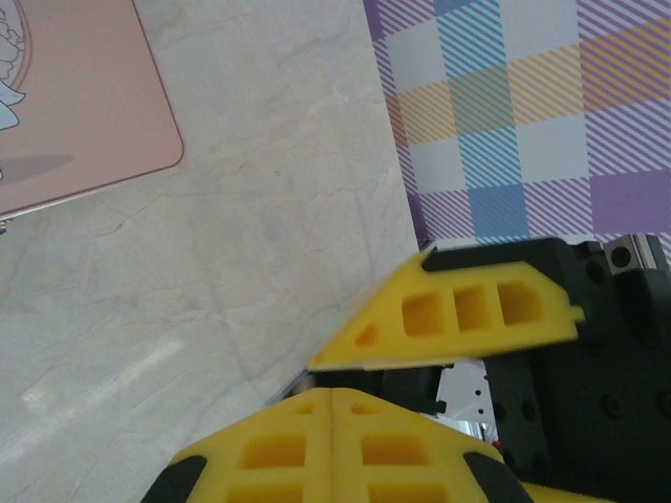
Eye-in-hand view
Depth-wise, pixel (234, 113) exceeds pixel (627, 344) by 31 cm.
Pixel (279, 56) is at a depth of 46 cm.
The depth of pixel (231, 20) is 41 cm.
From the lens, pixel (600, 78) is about 52 cm away.
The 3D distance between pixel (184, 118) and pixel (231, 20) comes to 12 cm.
